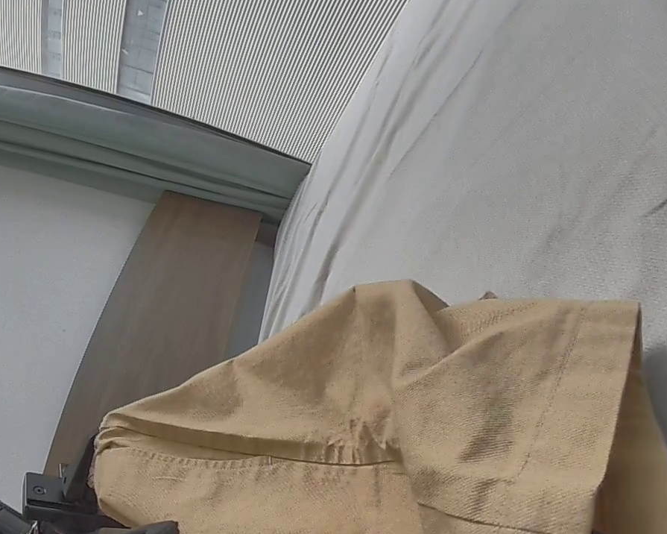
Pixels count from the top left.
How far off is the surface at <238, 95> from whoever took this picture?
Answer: 1.258 m.
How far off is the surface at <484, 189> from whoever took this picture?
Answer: 0.299 m.
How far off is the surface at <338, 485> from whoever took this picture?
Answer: 0.208 m.
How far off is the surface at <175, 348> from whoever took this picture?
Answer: 1.077 m.
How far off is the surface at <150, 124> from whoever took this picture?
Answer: 1.233 m.
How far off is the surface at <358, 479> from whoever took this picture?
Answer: 0.209 m.
